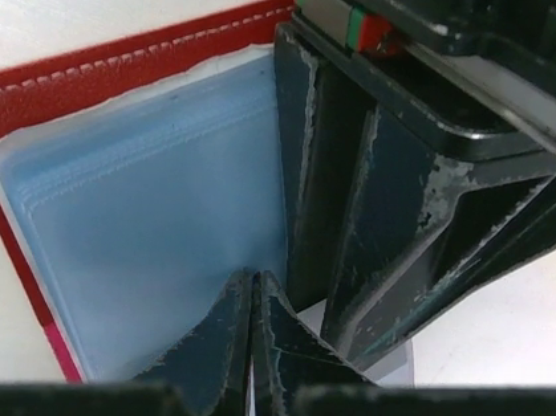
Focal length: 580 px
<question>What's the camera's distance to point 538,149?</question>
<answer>8.8 cm</answer>
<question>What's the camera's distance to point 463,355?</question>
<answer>22.0 cm</answer>
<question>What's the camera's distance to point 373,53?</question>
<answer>10.3 cm</answer>
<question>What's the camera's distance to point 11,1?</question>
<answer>11.0 cm</answer>
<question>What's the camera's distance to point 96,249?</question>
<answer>13.1 cm</answer>
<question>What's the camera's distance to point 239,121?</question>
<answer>13.7 cm</answer>
